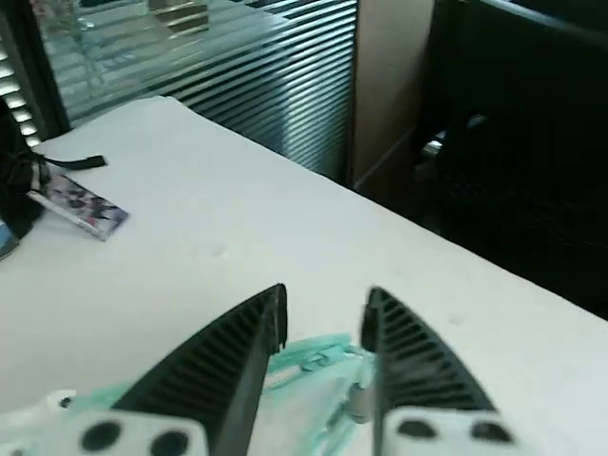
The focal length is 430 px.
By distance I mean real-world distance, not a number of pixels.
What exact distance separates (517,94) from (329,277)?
14.93 inches

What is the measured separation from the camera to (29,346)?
15.36 inches

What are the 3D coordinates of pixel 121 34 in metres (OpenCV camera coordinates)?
(-0.293, -0.294, 0.654)

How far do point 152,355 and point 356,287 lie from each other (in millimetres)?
212

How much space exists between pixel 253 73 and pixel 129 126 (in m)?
0.315

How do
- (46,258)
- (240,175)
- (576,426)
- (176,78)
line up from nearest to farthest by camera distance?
(576,426)
(46,258)
(240,175)
(176,78)

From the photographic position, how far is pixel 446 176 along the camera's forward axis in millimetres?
765

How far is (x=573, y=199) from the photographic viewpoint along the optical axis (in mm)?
643

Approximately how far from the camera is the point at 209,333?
0.103m

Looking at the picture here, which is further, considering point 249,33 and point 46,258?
point 249,33

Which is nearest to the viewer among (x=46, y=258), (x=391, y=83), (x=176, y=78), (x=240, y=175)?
(x=46, y=258)

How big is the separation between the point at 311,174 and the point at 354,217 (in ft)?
0.325

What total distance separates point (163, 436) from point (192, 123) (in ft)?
2.116

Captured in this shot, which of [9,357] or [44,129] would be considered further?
[44,129]

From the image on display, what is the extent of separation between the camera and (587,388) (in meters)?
0.394

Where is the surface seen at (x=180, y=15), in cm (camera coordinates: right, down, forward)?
(-21.9, -35.1, 70.9)

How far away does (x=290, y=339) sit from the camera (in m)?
0.412

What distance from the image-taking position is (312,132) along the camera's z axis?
1093 mm

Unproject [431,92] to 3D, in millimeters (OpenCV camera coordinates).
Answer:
(374, -432, 1367)

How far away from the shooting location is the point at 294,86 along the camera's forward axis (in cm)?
97.4

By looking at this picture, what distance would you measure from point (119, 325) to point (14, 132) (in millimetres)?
232

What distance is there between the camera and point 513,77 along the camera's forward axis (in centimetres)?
58.1

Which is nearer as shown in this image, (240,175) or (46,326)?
(46,326)
